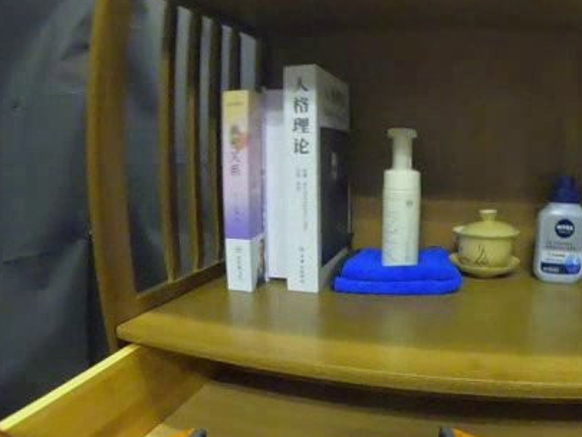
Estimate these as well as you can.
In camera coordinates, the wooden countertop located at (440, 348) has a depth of 32.7 cm.
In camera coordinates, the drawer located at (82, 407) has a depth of 31.4 cm.
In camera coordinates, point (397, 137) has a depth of 52.9 cm.
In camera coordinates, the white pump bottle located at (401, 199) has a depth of 52.2 cm.
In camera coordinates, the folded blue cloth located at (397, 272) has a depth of 47.5 cm.
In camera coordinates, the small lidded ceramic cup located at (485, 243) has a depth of 49.9 cm.
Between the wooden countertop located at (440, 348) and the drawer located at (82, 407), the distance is 28.3 cm.
